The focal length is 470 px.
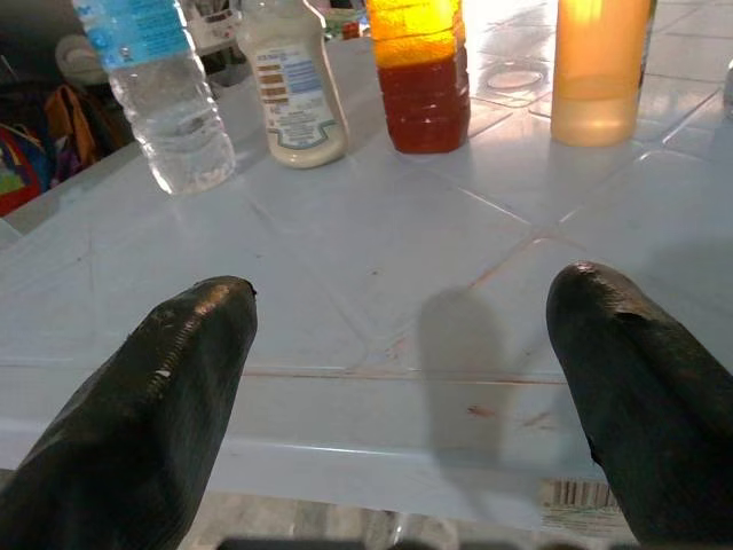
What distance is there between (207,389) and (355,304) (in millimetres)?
134

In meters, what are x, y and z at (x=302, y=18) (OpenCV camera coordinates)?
(-0.043, -0.163, 0.297)

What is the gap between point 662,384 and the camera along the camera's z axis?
2.42 inches

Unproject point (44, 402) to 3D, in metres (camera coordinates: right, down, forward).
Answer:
(-0.136, 0.054, 0.193)

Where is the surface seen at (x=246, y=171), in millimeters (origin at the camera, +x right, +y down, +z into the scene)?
(-98, -81, 370)

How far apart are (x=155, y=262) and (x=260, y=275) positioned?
0.079 meters

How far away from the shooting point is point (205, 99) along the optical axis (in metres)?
0.337

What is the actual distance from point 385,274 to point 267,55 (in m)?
0.176

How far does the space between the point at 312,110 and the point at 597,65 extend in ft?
0.587

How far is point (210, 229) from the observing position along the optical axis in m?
0.298

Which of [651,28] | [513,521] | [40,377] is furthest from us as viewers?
[651,28]

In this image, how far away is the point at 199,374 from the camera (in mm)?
71

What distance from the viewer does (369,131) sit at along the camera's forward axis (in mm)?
390

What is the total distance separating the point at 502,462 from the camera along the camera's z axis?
0.449 ft

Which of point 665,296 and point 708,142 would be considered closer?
point 665,296

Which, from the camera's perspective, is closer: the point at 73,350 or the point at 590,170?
the point at 73,350

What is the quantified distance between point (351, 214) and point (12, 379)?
7.28 inches

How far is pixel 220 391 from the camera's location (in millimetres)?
81

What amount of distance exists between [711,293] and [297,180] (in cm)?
25.4

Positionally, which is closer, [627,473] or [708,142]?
[627,473]

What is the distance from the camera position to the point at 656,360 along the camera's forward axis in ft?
0.209

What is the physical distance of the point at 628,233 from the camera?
21.3 cm

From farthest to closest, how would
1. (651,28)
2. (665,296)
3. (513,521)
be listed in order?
1. (651,28)
2. (665,296)
3. (513,521)
